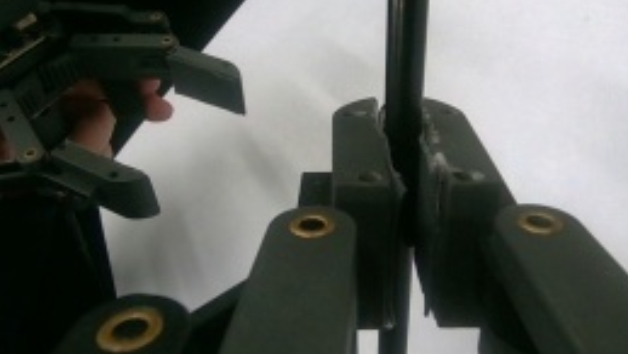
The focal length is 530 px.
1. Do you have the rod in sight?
yes
